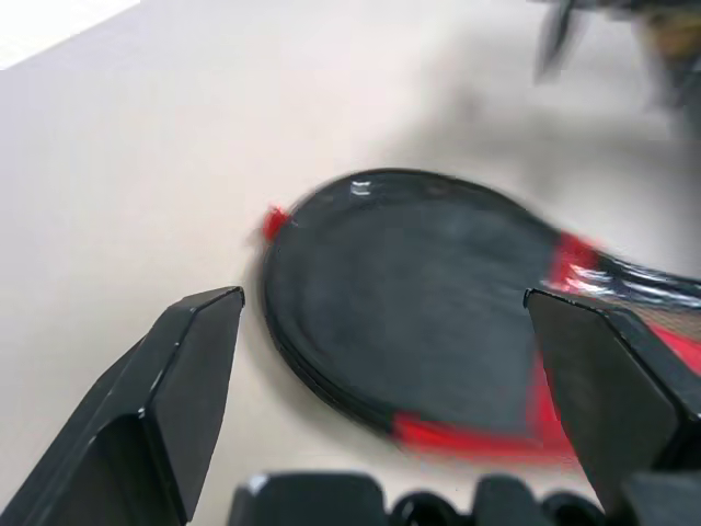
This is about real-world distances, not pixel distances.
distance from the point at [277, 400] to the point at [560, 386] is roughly 4.9 in
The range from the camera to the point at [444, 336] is 8.4 in.
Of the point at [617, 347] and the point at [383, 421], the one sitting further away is the point at [383, 421].
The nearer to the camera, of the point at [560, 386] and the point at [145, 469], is the point at [145, 469].
